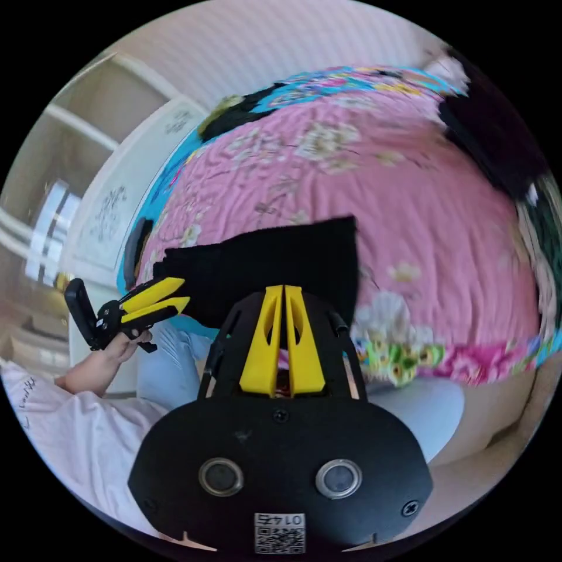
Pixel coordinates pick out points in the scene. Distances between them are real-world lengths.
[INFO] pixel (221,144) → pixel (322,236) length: 0.866 m
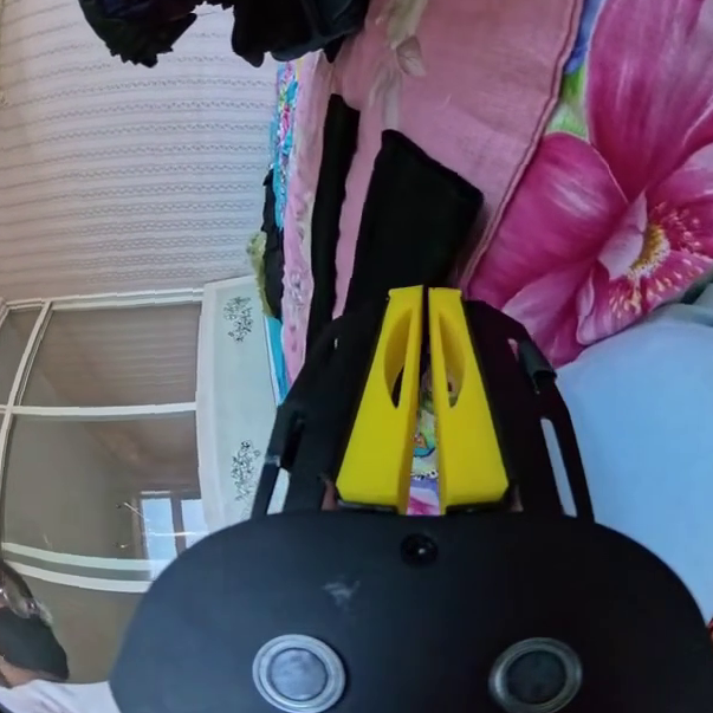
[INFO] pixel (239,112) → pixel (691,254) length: 2.633 m
